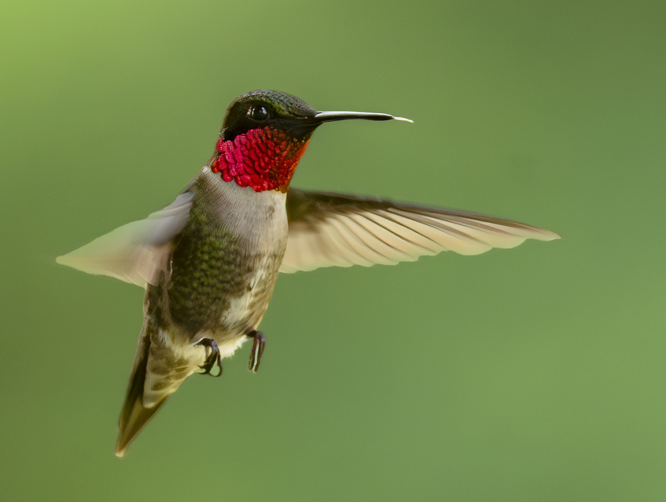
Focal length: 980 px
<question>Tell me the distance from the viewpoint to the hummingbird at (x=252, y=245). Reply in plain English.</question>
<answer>Along the camera's viewing axis, the hummingbird at (x=252, y=245) is 16.2 centimeters out.</answer>
